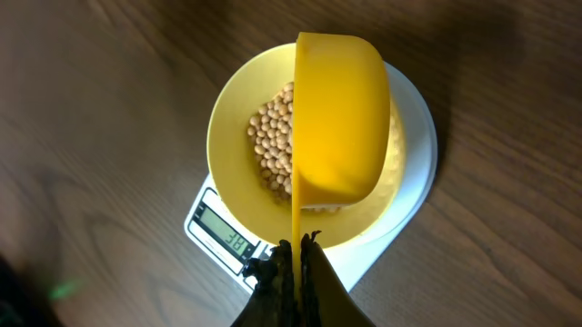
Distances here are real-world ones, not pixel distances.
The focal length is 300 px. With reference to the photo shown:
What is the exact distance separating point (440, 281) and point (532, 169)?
10.2cm

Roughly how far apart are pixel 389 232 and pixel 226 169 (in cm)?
11.8

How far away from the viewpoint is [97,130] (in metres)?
0.333

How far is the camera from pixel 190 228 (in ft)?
0.916

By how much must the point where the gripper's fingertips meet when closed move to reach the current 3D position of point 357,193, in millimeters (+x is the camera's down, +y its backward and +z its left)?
(-25, -3, -23)

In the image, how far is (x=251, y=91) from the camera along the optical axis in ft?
0.636

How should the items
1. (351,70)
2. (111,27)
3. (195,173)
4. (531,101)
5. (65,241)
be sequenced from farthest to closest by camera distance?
(65,241), (111,27), (195,173), (531,101), (351,70)

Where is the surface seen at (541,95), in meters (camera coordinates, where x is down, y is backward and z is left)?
(-0.044, -0.193, -0.168)

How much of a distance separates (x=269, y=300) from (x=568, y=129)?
0.753 feet

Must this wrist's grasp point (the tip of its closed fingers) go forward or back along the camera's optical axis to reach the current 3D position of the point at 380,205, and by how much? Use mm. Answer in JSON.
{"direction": "forward", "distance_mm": 63}

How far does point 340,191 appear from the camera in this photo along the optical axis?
9.6 centimetres

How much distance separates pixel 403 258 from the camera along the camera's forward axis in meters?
0.230

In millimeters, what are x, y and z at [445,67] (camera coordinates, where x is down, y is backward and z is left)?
(-68, -211, -113)

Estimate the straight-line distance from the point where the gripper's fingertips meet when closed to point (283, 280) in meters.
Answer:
0.020

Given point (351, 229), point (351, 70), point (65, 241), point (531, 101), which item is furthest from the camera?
point (65, 241)

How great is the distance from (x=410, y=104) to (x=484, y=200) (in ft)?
0.303

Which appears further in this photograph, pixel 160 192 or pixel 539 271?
pixel 160 192

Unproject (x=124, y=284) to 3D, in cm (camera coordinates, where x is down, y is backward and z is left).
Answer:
(14.1, -33.6, 18.8)

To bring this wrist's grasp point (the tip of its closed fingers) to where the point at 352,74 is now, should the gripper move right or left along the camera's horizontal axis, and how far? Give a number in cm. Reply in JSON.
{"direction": "right", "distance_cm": 2.1}

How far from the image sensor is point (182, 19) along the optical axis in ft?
0.934

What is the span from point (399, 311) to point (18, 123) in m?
0.494

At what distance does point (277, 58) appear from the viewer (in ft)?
0.568

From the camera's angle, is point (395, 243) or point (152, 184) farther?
point (152, 184)

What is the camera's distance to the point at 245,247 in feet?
0.848

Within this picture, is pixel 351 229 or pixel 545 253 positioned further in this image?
pixel 545 253

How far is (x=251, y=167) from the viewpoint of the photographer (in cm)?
21.0

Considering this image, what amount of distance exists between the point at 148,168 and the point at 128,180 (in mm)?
32
